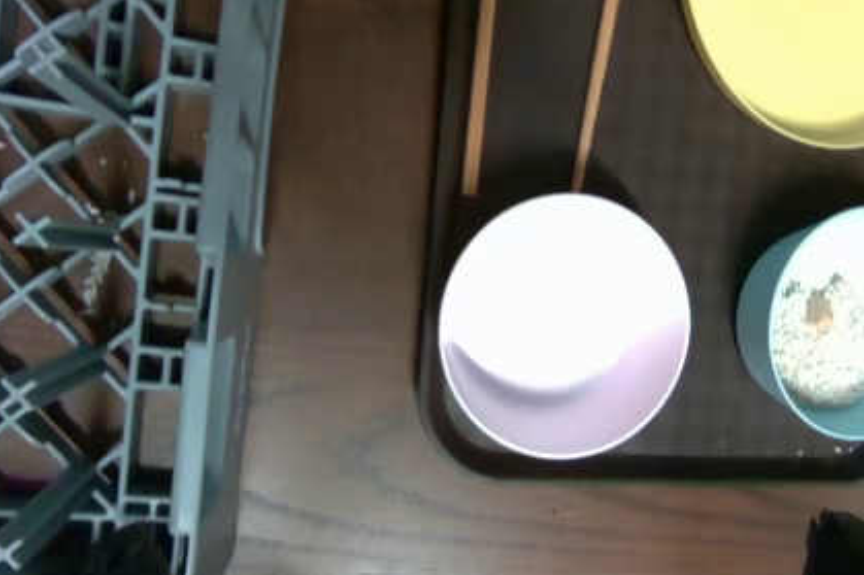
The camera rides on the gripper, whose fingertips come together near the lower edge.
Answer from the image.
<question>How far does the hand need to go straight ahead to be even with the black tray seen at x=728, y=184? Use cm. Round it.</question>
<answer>Approximately 29 centimetres.</answer>
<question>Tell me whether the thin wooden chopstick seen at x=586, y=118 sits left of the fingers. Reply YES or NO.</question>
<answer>NO.</answer>
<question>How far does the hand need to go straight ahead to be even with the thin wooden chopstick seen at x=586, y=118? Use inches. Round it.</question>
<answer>Approximately 11 inches.</answer>
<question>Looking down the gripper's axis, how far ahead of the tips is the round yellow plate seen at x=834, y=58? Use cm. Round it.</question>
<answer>Approximately 33 centimetres.</answer>
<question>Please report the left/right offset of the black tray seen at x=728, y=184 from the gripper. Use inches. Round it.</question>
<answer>5 inches to the right.</answer>
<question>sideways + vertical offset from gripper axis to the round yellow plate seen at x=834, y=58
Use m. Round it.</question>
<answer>0.20 metres to the right, then 0.04 metres up.</answer>
